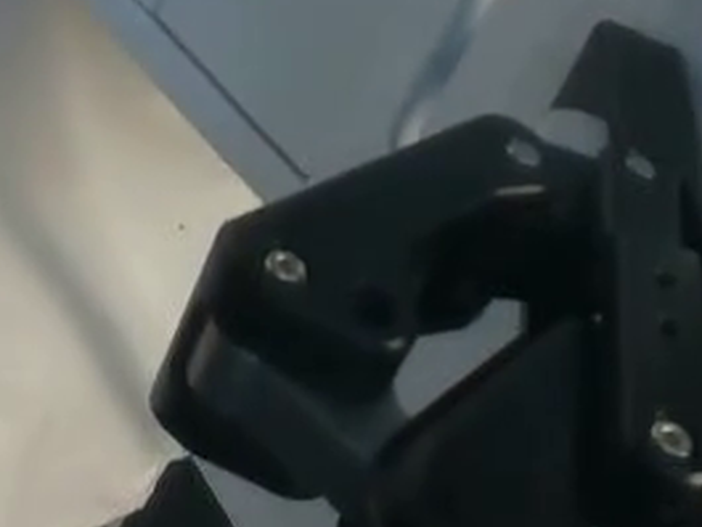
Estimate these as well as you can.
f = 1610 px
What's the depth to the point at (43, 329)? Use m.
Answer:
0.793 m
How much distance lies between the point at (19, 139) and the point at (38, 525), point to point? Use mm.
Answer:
355 mm
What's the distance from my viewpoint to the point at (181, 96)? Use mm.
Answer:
495 mm
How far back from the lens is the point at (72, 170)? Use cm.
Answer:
70.4 cm
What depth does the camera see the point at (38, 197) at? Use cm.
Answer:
70.4 cm
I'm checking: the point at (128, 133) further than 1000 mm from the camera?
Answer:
No
